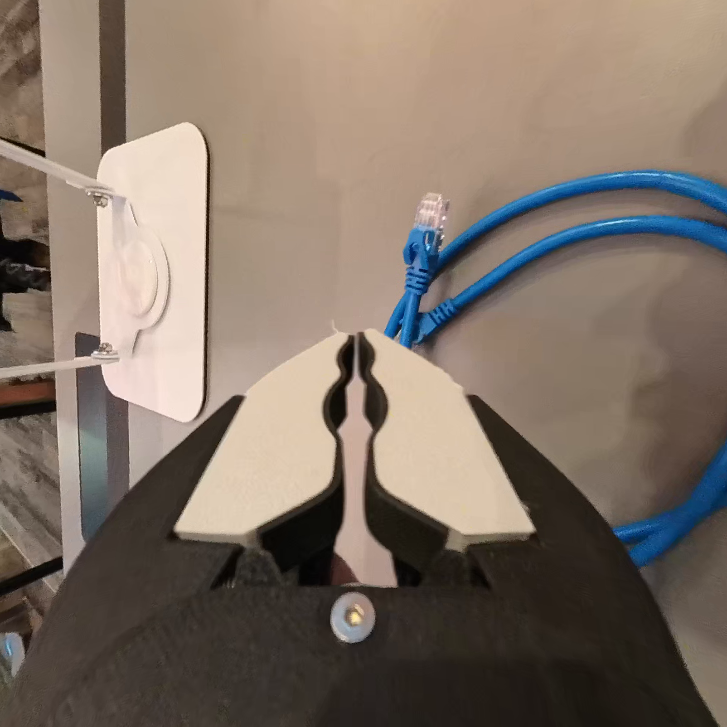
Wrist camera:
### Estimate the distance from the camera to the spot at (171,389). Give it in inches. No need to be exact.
Around 12 in.

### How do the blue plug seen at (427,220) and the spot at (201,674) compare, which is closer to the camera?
The spot at (201,674).

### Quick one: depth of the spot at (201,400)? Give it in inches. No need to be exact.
Around 11 in.

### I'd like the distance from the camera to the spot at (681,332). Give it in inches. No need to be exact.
Around 5 in.

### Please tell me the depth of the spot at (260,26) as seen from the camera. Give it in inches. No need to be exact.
Around 9 in.

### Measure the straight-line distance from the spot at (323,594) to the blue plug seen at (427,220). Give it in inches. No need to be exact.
Around 6 in.

